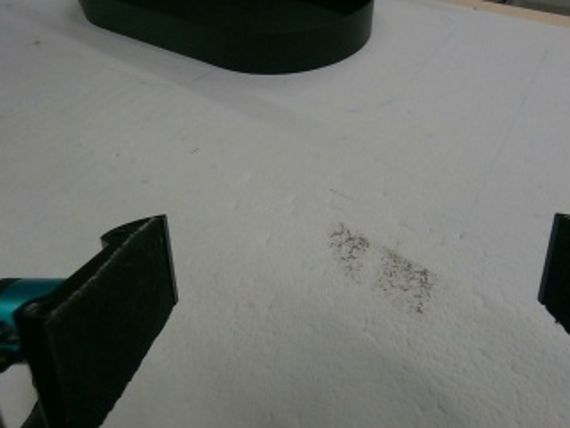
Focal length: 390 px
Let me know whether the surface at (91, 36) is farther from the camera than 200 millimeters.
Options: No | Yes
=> Yes
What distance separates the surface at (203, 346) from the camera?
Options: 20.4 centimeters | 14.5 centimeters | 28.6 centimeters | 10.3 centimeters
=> 14.5 centimeters
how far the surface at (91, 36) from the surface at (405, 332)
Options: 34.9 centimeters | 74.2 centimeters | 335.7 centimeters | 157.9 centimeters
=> 34.9 centimeters
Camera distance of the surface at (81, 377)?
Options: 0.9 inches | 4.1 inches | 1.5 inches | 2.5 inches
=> 2.5 inches
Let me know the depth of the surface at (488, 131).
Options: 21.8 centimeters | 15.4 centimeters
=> 21.8 centimeters
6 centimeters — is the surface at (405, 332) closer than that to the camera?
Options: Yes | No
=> No
